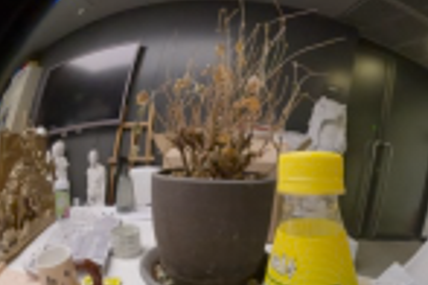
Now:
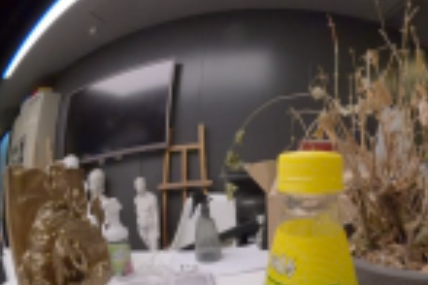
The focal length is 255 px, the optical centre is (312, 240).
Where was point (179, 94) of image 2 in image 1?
[138, 75]
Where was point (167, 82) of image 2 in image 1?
[130, 63]
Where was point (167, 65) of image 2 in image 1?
[133, 47]
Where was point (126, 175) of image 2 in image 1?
[83, 148]
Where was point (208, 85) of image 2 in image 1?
[164, 68]
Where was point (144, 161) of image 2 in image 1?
[100, 135]
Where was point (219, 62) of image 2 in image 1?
[178, 47]
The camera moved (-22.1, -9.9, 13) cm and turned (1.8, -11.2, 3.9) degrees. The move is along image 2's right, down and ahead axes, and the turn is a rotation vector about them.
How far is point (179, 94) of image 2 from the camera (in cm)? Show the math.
Match in image 1: (138, 75)
Lens distortion: too large to triangulate
Estimated depth ≈ 184.6 cm
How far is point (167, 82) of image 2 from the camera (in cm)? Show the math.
Match in image 1: (130, 63)
Lens distortion: too large to triangulate
Estimated depth ≈ 169.7 cm
